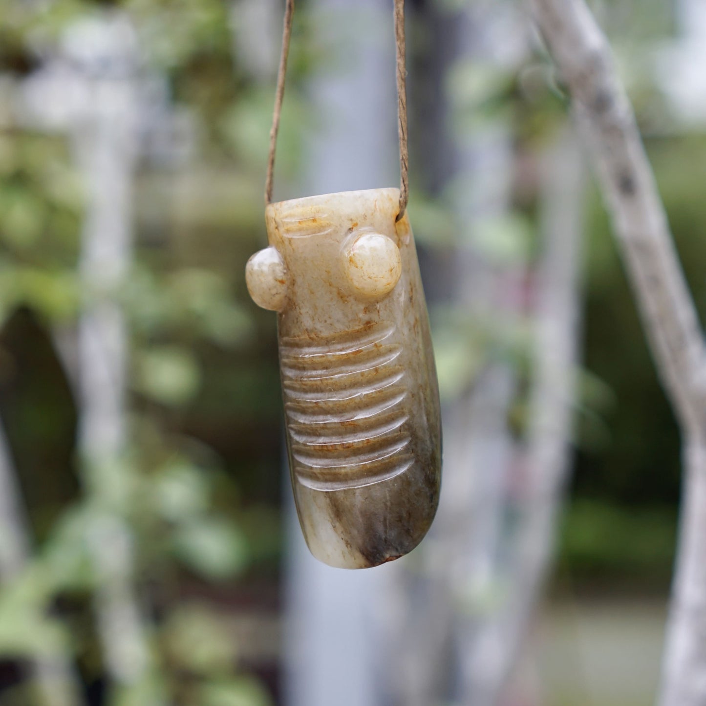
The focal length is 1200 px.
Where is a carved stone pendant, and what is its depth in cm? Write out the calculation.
Pixel: (353, 372)
Opposite edges: (330, 194), (375, 564)
Apparent span = √((375 - 330)² + (564 - 194)²) = 373 px
Actual span ≈ 5.4 cm
Distance from the camera = focal length · actual span / apparent span = 1200 · 5.4 / 373 = 17.4 cm
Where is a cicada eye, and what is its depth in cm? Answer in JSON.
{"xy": [373, 265], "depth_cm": 16.7}
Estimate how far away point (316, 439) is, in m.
0.176
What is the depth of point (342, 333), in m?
0.174
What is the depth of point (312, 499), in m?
0.177
